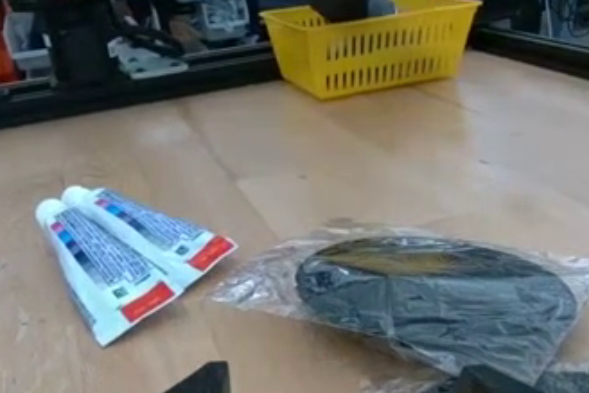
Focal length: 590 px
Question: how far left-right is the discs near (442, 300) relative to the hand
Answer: Right: 4.4cm

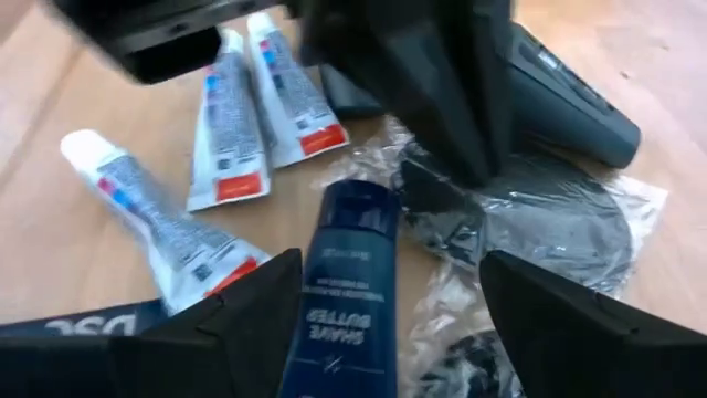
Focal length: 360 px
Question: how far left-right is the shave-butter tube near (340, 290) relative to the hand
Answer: Left: 1.4cm

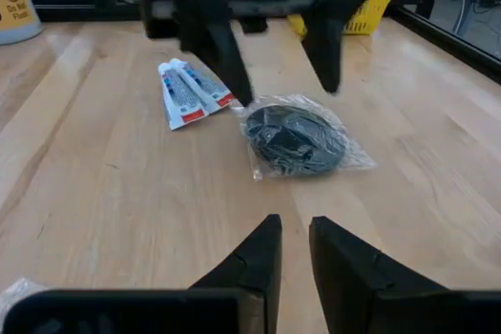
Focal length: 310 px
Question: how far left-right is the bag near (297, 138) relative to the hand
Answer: Right: 1.7cm

